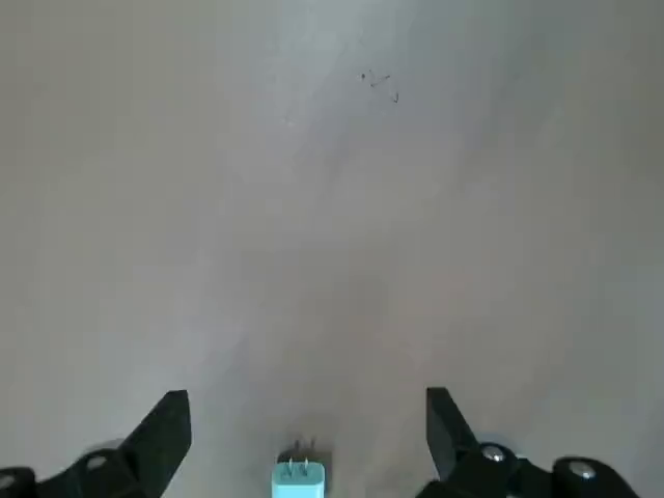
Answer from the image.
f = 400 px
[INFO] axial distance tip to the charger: 0.150 m
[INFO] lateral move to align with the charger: 0.017 m to the left
